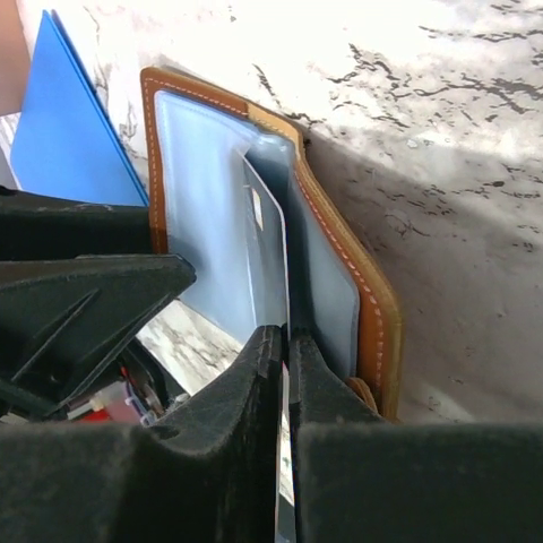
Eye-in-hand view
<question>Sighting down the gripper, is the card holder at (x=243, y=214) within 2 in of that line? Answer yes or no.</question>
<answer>yes</answer>
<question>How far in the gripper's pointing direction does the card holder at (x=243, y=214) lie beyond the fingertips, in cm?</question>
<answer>~4.5 cm</answer>
